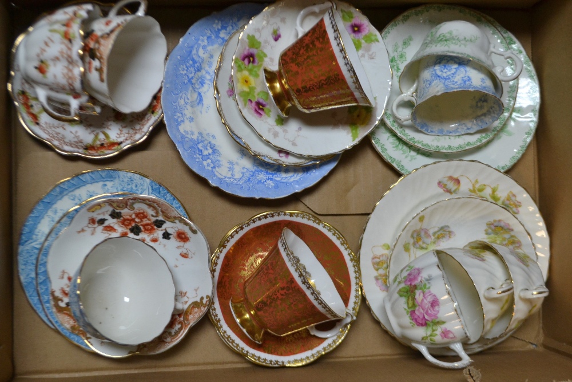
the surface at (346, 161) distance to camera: 58.3 cm
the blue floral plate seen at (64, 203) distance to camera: 53.7 cm
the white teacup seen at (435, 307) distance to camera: 48.2 cm
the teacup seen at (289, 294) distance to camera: 49.7 cm
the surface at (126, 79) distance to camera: 53.1 cm
